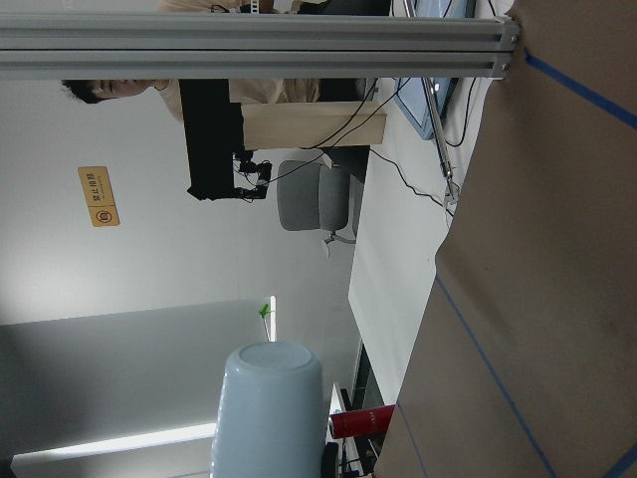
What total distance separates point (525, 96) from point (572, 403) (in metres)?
0.359

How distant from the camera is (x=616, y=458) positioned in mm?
458

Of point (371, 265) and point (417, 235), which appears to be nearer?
point (417, 235)

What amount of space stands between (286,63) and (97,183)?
2.413m

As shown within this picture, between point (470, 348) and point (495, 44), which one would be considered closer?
point (495, 44)

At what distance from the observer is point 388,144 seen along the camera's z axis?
127.4cm

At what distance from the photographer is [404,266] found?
1.232 metres

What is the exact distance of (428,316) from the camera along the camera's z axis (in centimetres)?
87.0

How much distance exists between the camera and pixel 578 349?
0.499 m

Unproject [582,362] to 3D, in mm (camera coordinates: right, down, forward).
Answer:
(283, 135, 494)

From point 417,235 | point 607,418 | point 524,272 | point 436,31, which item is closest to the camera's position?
point 607,418

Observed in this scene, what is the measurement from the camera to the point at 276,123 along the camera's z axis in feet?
4.051

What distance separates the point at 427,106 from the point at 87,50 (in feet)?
2.124

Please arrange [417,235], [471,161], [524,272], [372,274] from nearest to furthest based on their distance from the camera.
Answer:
[524,272], [471,161], [417,235], [372,274]

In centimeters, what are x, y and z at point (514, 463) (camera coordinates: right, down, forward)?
(26.8, 31.2, 63.4)

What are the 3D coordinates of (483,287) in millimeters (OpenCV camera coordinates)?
(240, 73, 676)

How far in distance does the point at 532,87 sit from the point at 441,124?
43.6 cm

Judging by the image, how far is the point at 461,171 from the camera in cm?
90.8

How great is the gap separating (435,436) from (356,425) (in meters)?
0.387

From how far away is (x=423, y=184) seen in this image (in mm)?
1084

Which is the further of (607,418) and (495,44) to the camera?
(495,44)

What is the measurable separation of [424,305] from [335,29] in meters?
0.781

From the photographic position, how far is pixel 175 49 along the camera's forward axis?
48.1cm
